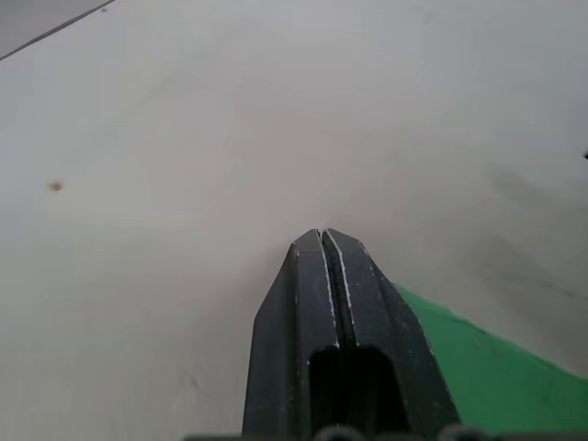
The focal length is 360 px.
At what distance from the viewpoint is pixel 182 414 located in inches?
3.11

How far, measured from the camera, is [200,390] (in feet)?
0.27

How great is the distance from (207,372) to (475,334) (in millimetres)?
67

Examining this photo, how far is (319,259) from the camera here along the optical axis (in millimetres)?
73

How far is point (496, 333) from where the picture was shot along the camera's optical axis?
0.09 metres

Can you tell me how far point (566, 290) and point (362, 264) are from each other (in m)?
0.07

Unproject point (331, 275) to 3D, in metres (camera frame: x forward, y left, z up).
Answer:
(0.071, -0.007, -0.011)

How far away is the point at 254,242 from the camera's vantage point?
0.348ft

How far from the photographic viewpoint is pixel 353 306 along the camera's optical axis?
0.206 feet

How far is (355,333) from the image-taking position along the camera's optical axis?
5.9 cm

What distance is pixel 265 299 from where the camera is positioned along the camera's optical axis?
73 millimetres

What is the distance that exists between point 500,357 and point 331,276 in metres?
0.05

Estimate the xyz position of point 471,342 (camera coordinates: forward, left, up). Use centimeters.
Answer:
(8.9, -4.4, -3.0)

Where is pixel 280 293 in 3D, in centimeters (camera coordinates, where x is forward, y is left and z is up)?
(7.1, 0.3, -1.4)

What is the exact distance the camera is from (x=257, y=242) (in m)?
0.11
